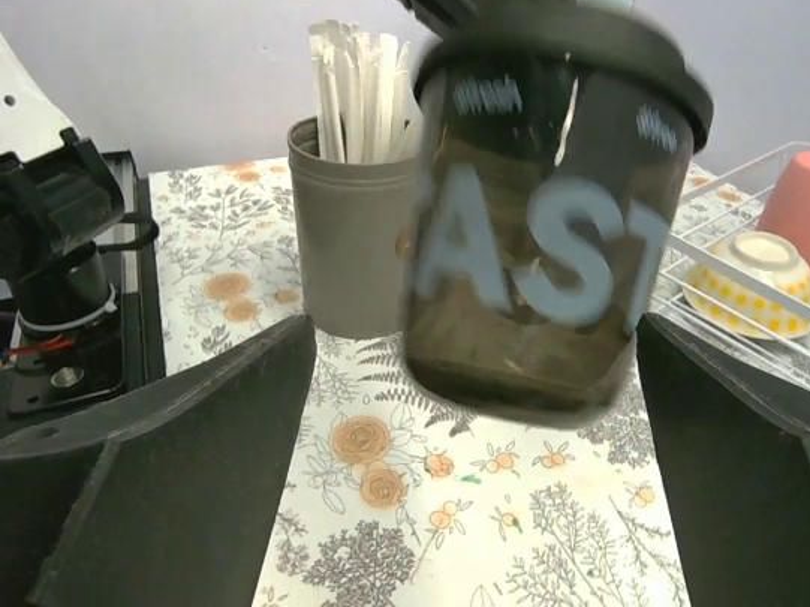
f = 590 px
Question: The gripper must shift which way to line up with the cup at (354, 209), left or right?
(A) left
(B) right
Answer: A

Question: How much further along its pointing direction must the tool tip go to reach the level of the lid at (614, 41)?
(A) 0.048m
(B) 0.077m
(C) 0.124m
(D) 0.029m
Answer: A

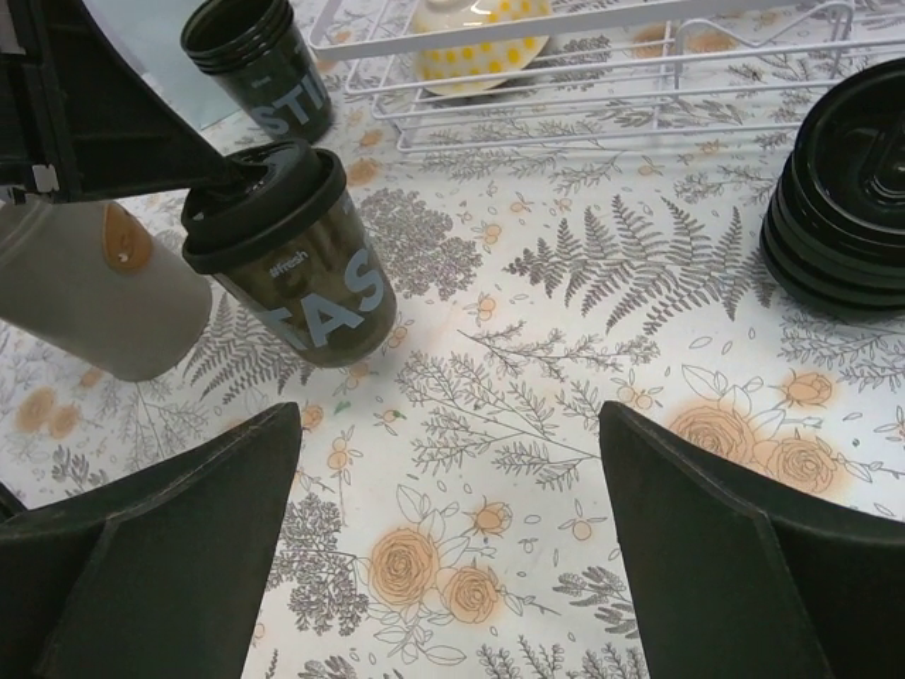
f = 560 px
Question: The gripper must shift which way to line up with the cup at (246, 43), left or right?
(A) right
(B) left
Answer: B

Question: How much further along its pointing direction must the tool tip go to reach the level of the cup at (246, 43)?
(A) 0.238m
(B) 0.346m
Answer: B

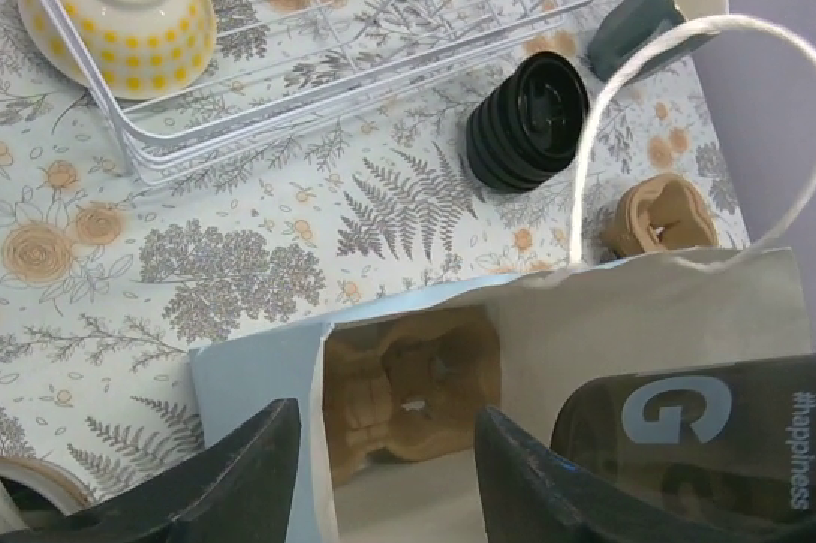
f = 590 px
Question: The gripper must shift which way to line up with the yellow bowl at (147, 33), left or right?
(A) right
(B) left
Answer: B

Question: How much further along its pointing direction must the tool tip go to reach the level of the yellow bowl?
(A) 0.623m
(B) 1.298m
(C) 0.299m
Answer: C

